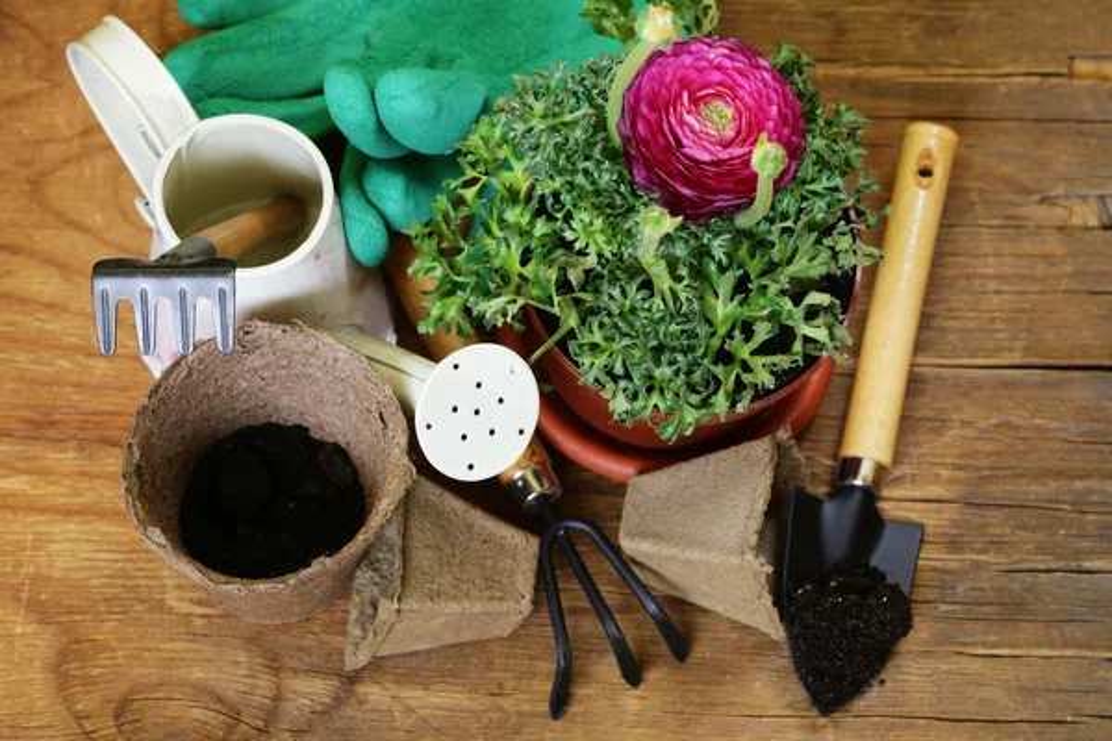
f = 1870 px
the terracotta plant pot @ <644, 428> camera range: 24.2 in.
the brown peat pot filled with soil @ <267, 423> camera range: 24.9 in.
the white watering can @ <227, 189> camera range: 24.7 in.
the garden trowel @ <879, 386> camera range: 25.1 in.
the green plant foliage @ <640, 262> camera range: 21.1 in.
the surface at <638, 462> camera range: 24.9 in.
